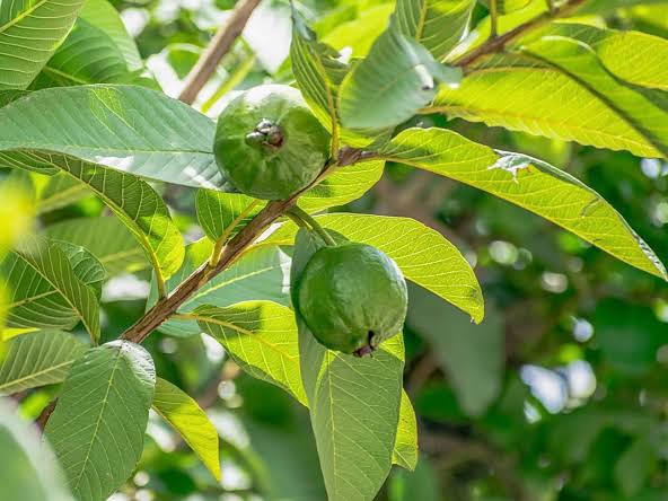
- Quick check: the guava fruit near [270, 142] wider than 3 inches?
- no
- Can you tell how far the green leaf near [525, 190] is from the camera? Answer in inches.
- Its depth is about 27.5 inches.
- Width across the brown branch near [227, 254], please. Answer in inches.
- About 0.3 inches across.
